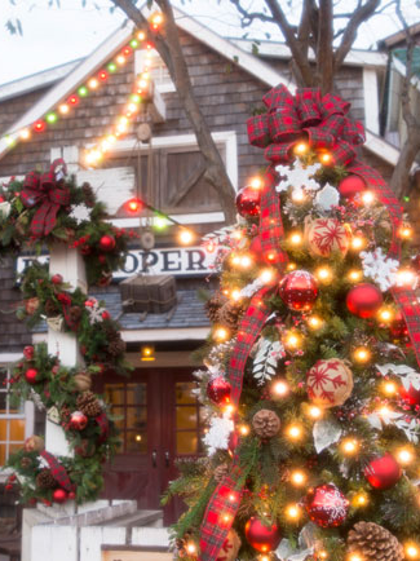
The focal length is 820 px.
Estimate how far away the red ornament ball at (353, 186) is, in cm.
322.3
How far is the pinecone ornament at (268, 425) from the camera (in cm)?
283.4
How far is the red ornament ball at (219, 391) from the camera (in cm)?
306.5
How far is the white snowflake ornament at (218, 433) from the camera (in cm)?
308.6
